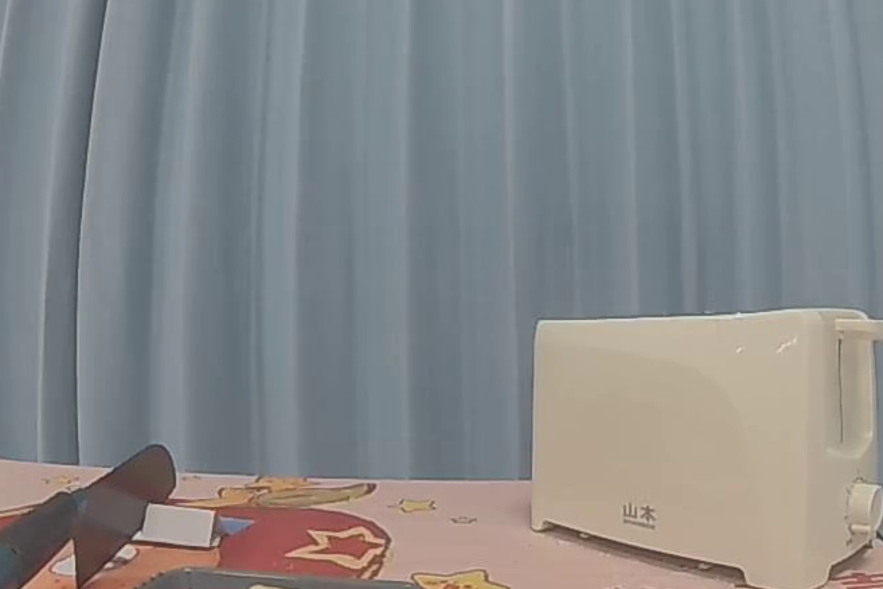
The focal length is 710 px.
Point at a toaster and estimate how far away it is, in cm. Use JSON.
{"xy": [721, 437], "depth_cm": 39.7}
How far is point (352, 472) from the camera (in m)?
1.208
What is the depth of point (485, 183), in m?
1.200
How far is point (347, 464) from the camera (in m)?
1.212
